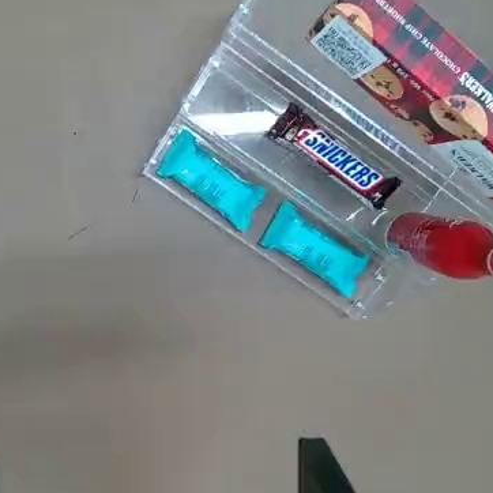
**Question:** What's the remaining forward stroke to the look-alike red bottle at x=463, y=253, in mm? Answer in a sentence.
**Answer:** Moving straight along its axis, the tool tip reaches the level of the look-alike red bottle at x=463, y=253 after 270 millimetres.

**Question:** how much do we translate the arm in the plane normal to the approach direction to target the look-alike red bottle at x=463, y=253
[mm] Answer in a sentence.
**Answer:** You point straight at the look-alike red bottle at x=463, y=253 after moving 236 millimetres to the right and 26 millimetres up.

